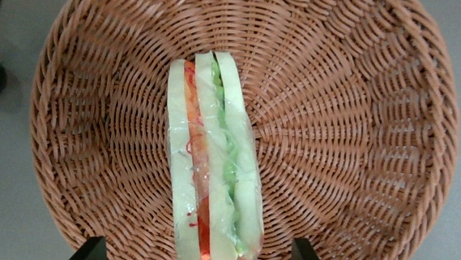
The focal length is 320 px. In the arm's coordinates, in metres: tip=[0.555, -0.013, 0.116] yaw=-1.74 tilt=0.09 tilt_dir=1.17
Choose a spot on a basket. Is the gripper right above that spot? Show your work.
Basket: pixel (352, 104)
Going straight down, the gripper lands at: (201, 242)
Offset right in the image ≈ 0.102 m
Offset up in the image ≈ 0.068 m
Image right, in the arm's axes = (cos(yaw), sin(yaw)) = (cos(-1.74), sin(-1.74)) = (-0.168, -0.986)
Image up, in the arm's axes = (-sin(yaw), cos(yaw)) = (0.986, -0.168)
Move = offset right × image right + offset up × image up = 0.102 × (-0.168, -0.986) + 0.068 × (0.986, -0.168) = (0.050, -0.112) m
Goal = tip + move = (0.555, -0.013) + (0.050, -0.112) = (0.605, -0.125) m
Distance to move = √(0.050² + (-0.112)²) = 0.123 m
Lined up (within 0.02 m)? 0.123 ≥ 0.02, so no
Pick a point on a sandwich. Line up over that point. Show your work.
Sandwich: pixel (211, 170)
Going straight down, the gripper lands at: (201, 242)
Offset right in the image ≈ 0.004 m
Offset up in the image ≈ 0.035 m
Image right, in the arm's axes = (cos(yaw), sin(yaw)) = (cos(-1.74), sin(-1.74)) = (-0.168, -0.986)
Image up, in the arm's axes = (-sin(yaw), cos(yaw)) = (0.986, -0.168)
Move = offset right × image right + offset up × image up = 0.004 × (-0.168, -0.986) + 0.035 × (0.986, -0.168) = (0.034, -0.010) m
Goal = tip + move = (0.555, -0.013) + (0.034, -0.010) = (0.589, -0.023) m
Distance to move = √(0.034² + (-0.010)²) = 0.035 m
Lined up before the move (within 0.02 m)? 0.035 ≥ 0.02, so no
